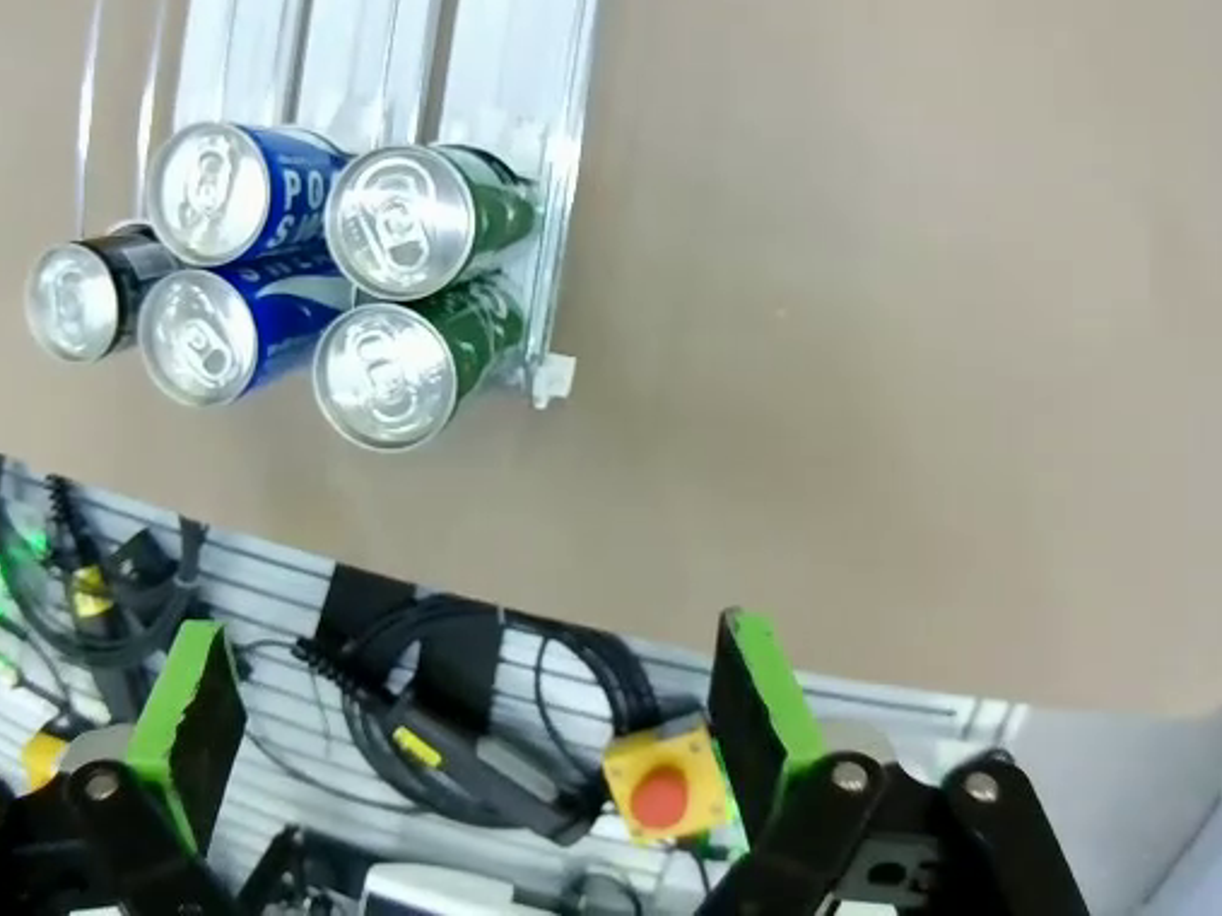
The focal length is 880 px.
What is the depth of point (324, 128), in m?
0.42
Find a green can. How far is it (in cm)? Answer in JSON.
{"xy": [394, 367], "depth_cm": 29.2}
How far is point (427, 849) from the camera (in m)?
0.68
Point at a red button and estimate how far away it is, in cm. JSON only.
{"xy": [656, 801], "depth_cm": 51.0}
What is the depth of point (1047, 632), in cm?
39.5
